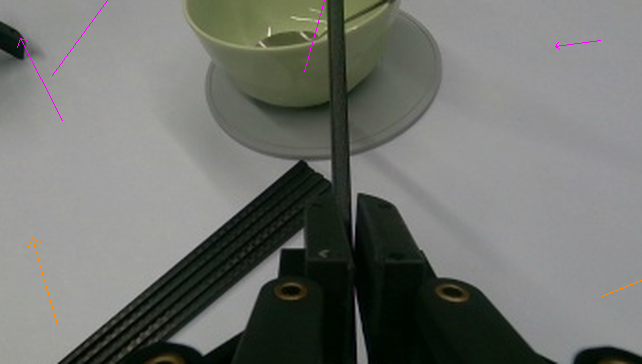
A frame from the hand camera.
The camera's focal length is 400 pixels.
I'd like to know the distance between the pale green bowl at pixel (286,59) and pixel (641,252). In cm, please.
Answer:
Approximately 19 centimeters.
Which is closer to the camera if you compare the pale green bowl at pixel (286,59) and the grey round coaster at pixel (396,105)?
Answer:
The pale green bowl is closest.
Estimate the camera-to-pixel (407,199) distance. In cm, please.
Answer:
About 22 centimeters.
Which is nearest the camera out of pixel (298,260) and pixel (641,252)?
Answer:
I'd say pixel (298,260).
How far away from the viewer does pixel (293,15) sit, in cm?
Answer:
28 centimeters or so.
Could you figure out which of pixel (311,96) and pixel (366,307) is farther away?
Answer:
I'd go with pixel (311,96).
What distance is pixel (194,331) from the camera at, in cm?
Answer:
19 centimeters or so.
